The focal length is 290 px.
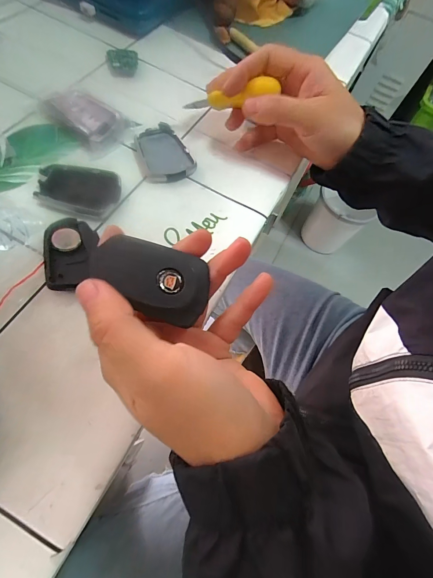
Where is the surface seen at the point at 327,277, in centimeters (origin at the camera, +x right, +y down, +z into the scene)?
(43.8, -4.7, 115.5)

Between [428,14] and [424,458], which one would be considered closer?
[424,458]

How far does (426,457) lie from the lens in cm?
13.7

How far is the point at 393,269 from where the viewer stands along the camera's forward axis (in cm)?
109.7

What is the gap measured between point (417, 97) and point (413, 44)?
253mm

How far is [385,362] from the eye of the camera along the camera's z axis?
0.192m

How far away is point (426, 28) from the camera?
34.87 inches

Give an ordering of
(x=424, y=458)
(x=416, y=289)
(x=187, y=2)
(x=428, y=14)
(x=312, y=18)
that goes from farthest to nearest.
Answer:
(x=428, y=14) → (x=312, y=18) → (x=187, y=2) → (x=416, y=289) → (x=424, y=458)

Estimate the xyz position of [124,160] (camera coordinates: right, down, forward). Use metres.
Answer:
(-0.077, -0.107, 0.244)

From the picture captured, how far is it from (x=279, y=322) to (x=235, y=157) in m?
0.264

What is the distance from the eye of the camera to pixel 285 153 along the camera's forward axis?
276 mm

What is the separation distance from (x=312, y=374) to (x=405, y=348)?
6.22 inches

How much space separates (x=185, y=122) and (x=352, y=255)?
1.022m

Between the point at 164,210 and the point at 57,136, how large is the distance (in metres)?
0.114

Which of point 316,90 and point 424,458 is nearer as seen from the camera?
point 424,458

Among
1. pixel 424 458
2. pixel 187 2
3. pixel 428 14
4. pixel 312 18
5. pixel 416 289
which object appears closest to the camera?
pixel 424 458

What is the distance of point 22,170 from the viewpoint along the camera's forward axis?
0.753 feet

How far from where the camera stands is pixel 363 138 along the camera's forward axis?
21.7 centimetres

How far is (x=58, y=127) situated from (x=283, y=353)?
37.9 cm

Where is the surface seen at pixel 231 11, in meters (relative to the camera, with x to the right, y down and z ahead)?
(0.018, -0.329, 0.346)

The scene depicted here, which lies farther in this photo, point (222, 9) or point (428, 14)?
point (428, 14)

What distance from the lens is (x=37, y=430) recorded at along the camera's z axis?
159mm

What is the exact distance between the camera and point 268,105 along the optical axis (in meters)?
0.215
